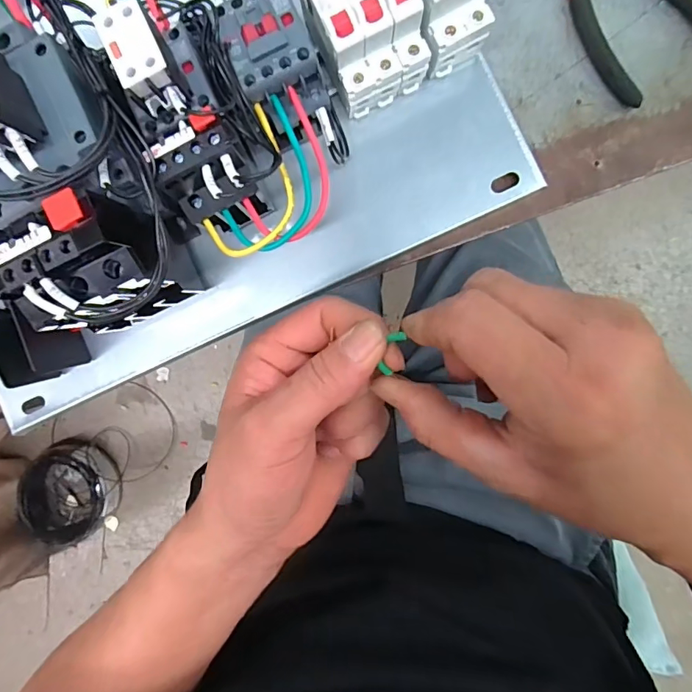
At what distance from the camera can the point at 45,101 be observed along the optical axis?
0.722 ft

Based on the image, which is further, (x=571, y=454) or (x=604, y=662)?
(x=604, y=662)

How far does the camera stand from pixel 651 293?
93.9 centimetres

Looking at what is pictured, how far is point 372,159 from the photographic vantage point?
1.081ft

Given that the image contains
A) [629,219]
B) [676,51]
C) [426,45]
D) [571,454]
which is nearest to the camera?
[571,454]

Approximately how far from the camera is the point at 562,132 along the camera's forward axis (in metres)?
0.332

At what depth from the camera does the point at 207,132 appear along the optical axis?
0.230 m

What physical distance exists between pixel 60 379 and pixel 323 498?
228mm

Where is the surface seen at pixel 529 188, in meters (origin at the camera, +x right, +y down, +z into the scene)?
(0.124, -0.109, 0.324)

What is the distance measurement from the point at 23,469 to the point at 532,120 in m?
1.115

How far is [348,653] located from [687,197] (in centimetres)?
101.1

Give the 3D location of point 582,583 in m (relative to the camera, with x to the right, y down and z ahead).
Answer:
(0.175, 0.175, 0.383)

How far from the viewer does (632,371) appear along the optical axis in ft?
0.530

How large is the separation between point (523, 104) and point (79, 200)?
29.7 cm

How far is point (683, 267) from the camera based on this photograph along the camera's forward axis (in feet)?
3.036

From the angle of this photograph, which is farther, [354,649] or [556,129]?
[556,129]

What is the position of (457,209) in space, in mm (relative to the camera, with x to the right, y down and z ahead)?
(77, -97, 329)

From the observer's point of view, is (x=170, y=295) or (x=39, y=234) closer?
(x=39, y=234)

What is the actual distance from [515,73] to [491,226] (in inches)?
4.32

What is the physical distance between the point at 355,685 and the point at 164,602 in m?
0.108

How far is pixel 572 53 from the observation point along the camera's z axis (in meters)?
0.327

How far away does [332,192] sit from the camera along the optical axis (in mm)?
330

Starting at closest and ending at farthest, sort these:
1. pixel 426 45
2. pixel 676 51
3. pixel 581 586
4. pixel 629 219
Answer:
pixel 426 45, pixel 676 51, pixel 581 586, pixel 629 219
